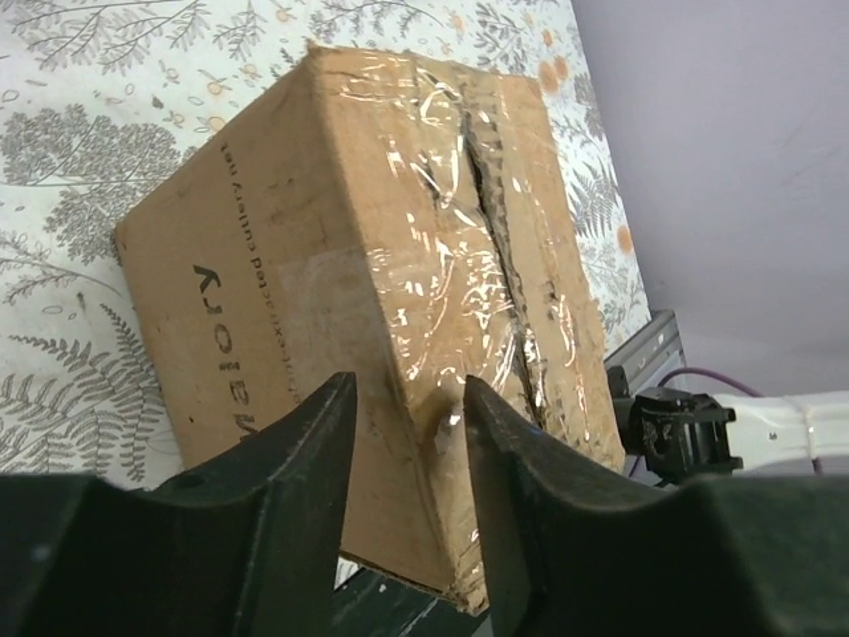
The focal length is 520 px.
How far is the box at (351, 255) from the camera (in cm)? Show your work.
Real size ≈ 15.5 cm
Opposite edges: (301, 63), (440, 594)
Apparent size = sqrt((440 - 301)^2 + (594 - 63)^2) = 549 px
Distance from the camera = focal length * real size / apparent size = 520 * 15.5 / 549 = 14.7 cm
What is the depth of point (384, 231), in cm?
14.1
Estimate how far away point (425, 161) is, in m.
0.153
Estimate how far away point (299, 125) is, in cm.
14.1
